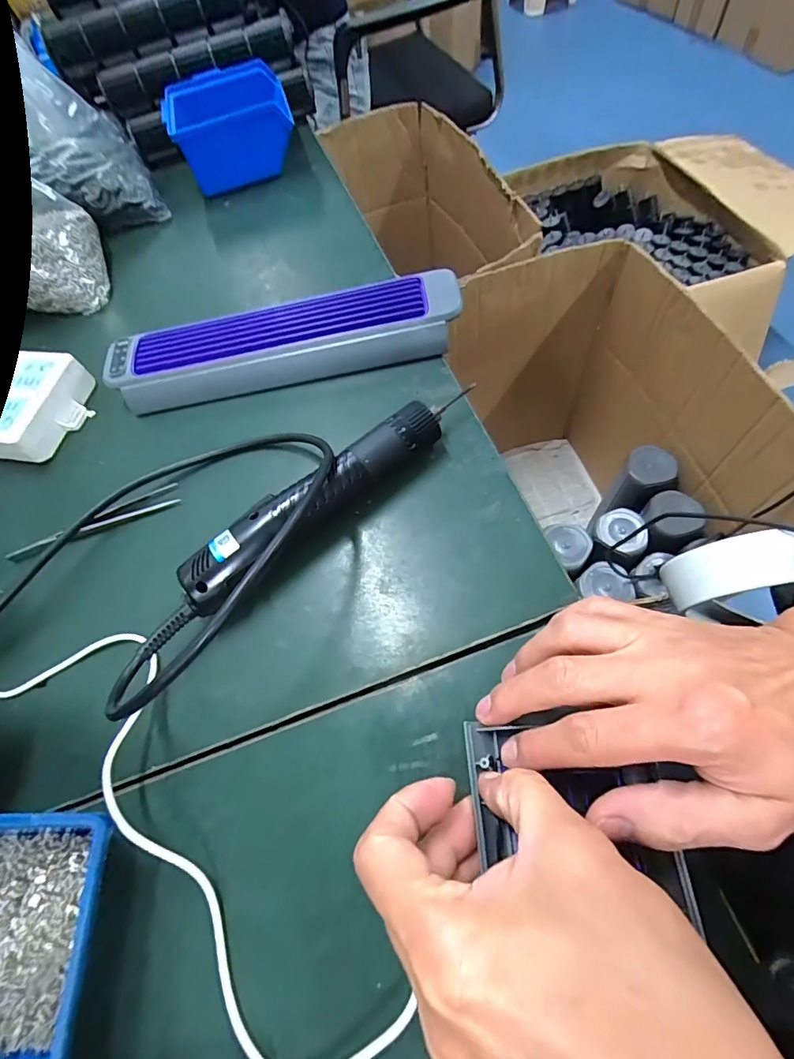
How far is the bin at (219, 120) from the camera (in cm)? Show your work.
Edges: (169, 138), (287, 98)
True span parallel to the image plane ~ 13.9 cm
Span in the image = sqrt((287 - 169)**2 + (138 - 98)**2) = 125 px
Focal length ~ 460 px
Distance from the camera = focal length * true span / span in the image = 460 * 13.9 / 125 = 51.2 cm
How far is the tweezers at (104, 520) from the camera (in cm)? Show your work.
Edges: (6, 560), (178, 496)
True span parallel to the image plane ~ 14.0 cm
Span in the image = sqrt((178 - 6)**2 + (560 - 496)**2) = 184 px
Distance from the camera = focal length * true span / span in the image = 460 * 14.0 / 184 = 35.0 cm
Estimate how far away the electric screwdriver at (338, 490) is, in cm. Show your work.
Edges: (186, 603), (461, 394)
True span parallel to the image plane ~ 23.1 cm
Span in the image = sqrt((461 - 186)**2 + (603 - 394)**2) = 345 px
Distance from the camera = focal length * true span / span in the image = 460 * 23.1 / 345 = 30.8 cm
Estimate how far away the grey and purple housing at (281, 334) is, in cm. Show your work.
Edges: (106, 384), (461, 307)
True span parallel to the image plane ~ 30.2 cm
Span in the image = sqrt((461 - 106)**2 + (384 - 307)**2) = 363 px
Distance from the camera = focal length * true span / span in the image = 460 * 30.2 / 363 = 38.3 cm
